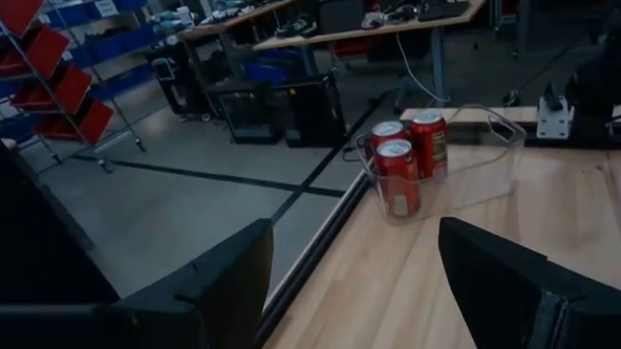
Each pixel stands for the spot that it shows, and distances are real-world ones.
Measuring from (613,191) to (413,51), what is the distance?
2578mm

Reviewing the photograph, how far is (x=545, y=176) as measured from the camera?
1.884ft

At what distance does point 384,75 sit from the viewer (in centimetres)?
377.9

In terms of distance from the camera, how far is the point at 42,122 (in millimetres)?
3655

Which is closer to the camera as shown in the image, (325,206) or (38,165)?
(325,206)

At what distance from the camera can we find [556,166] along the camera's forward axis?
590 millimetres

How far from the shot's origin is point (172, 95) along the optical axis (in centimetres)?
433.0

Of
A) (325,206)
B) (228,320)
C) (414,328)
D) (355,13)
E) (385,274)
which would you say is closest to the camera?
(228,320)

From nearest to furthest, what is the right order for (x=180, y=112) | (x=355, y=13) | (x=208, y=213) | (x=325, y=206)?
1. (x=325, y=206)
2. (x=208, y=213)
3. (x=355, y=13)
4. (x=180, y=112)

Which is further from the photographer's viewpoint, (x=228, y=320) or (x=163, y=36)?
(x=163, y=36)

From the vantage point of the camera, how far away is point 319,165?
2636 mm

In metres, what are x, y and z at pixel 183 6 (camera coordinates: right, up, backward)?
(-1.416, 1.868, -3.804)

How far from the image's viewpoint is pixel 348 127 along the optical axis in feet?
9.568

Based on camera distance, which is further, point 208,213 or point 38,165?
point 38,165

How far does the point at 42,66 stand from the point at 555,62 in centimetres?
461.2

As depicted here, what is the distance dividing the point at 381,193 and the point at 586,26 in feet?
12.543

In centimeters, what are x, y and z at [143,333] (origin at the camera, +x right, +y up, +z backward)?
(-2.2, -2.1, -4.5)

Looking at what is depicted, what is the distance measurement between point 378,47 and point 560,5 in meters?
1.957

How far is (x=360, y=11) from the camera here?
8.770ft

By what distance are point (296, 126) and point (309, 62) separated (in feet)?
2.807

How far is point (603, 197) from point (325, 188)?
1868 mm

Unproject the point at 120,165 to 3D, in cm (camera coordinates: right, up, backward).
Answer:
(-205.2, 10.1, -371.2)

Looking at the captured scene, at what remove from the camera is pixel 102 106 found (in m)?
3.563
